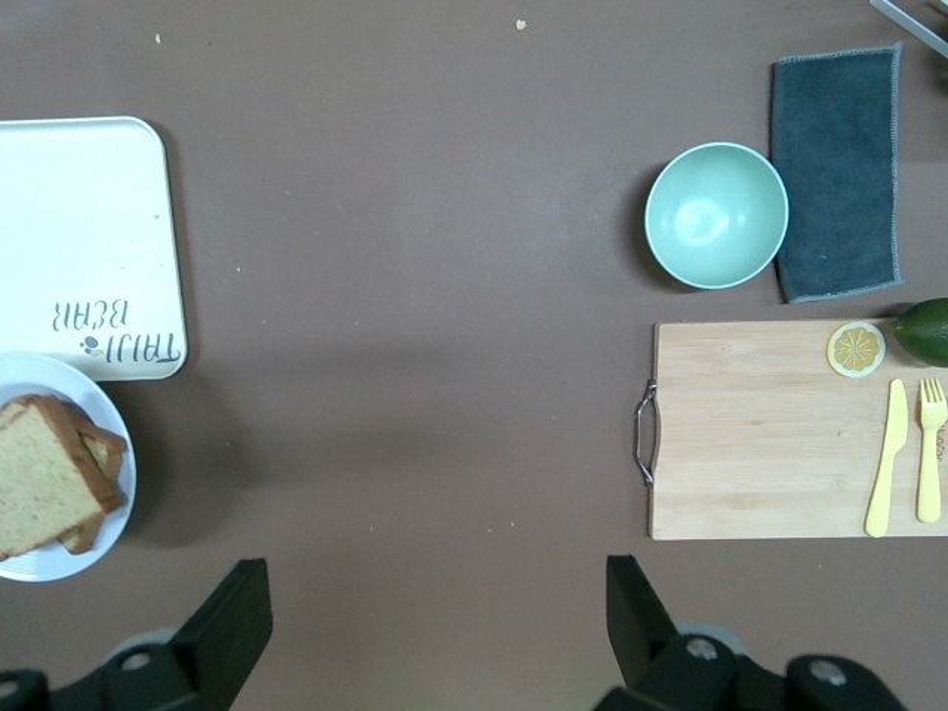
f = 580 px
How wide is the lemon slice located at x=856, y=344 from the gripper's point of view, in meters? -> roughly 0.059 m
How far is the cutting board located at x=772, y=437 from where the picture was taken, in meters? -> 0.603 m or so.
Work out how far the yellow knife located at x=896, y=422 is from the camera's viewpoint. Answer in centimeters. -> It's 59.8 cm away.
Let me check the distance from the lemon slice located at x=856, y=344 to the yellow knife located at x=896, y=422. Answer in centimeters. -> Somewhere around 9.8 cm.
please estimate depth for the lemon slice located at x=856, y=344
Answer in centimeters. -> 58.5 cm, roughly.
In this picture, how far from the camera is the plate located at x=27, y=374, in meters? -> Maybe 0.573 m.
